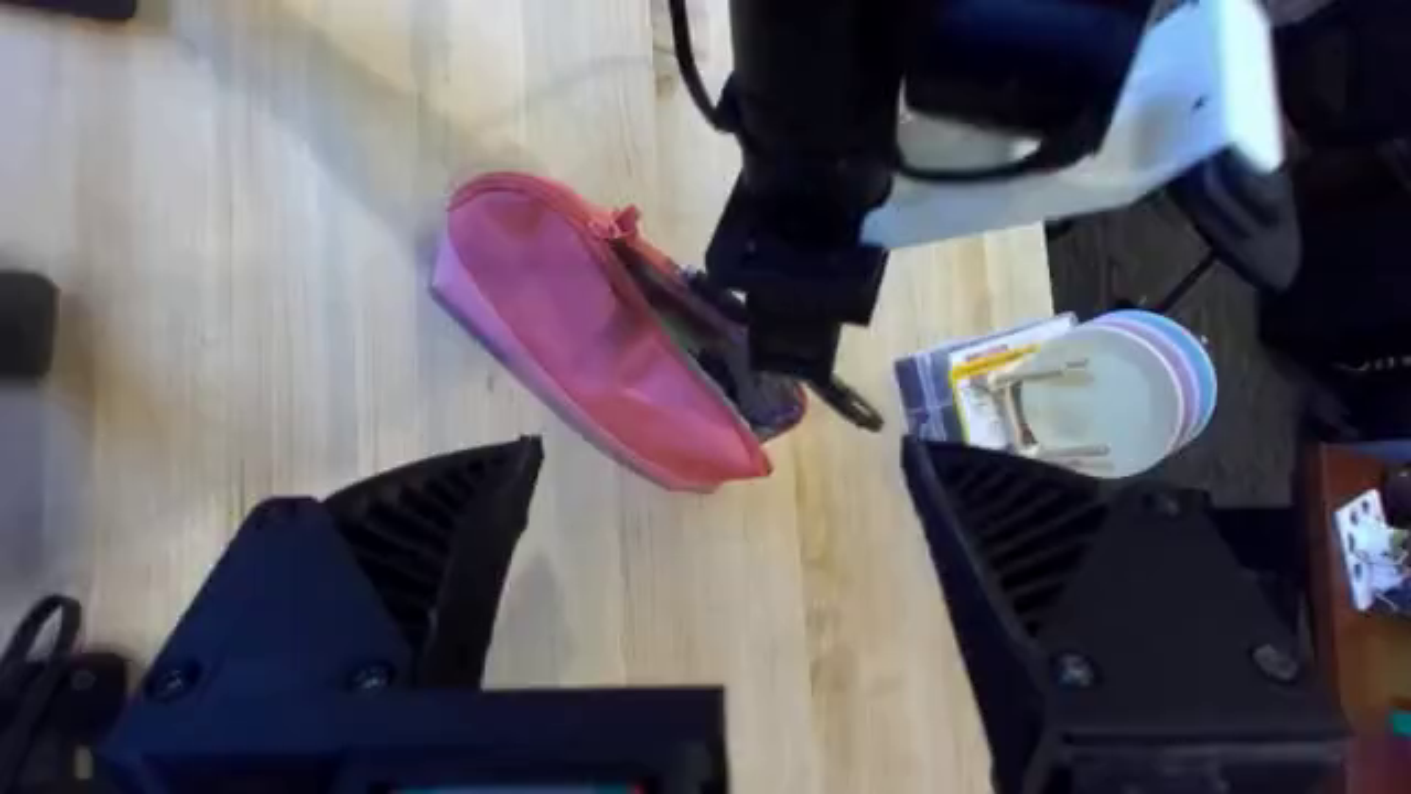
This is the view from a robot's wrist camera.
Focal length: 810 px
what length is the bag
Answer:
The overall length of the bag works out to 229 mm.
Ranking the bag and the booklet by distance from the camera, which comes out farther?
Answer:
Of the bag and the booklet, the camera is farther from the booklet.
